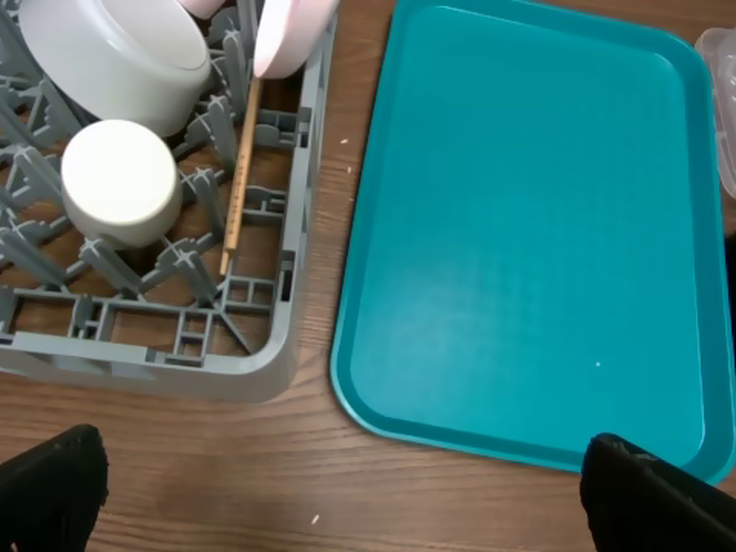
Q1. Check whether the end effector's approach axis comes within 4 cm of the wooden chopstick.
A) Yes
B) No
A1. B) No

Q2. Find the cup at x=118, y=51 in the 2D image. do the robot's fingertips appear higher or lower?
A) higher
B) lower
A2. B) lower

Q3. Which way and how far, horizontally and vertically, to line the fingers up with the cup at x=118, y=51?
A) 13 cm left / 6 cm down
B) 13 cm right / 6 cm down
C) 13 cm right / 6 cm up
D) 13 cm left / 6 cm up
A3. D) 13 cm left / 6 cm up

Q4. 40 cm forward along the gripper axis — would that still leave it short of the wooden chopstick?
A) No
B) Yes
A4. A) No

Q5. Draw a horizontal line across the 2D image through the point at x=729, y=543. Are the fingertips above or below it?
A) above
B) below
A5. A) above

